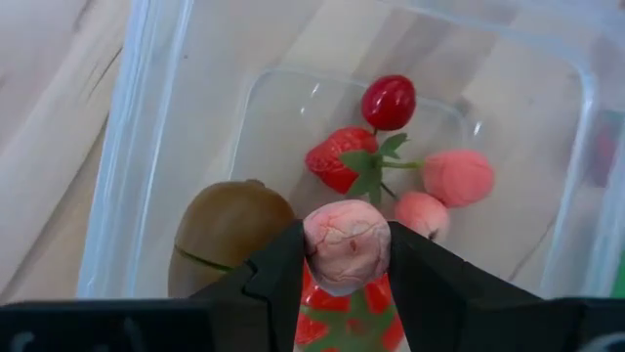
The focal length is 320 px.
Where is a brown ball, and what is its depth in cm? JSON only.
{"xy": [229, 230], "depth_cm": 12.6}
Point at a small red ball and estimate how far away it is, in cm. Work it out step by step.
Pixel: (390, 101)
Edges: (388, 75), (388, 130)
Size in the image = 130 - 75 = 55 px
True size: about 2.6 cm
Distance = focal length * true size / size in the image = 320 * 2.6 / 55 = 15.1 cm
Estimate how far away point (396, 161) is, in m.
0.17
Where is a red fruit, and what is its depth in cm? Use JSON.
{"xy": [337, 318], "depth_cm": 13.1}
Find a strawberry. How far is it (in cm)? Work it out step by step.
Pixel: (337, 165)
Edges: (322, 180), (358, 127)
Size in the image = sqrt((358 - 322)^2 + (180 - 127)^2) = 64 px
True size: about 3.1 cm
Distance = focal length * true size / size in the image = 320 * 3.1 / 64 = 15.5 cm
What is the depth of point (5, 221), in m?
0.16
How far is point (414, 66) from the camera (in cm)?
17.3
